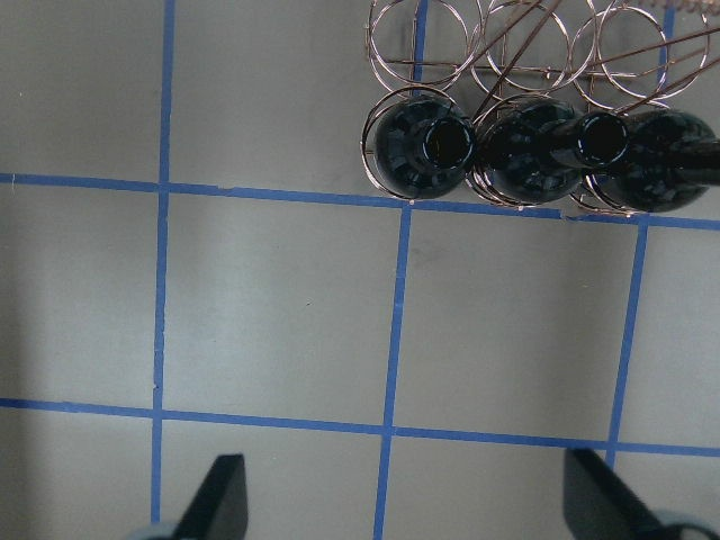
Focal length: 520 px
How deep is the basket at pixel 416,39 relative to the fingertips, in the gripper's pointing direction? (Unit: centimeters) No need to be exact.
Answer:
36
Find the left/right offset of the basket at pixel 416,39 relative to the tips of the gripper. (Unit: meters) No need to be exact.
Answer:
0.04 right
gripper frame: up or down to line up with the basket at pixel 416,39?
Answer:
up
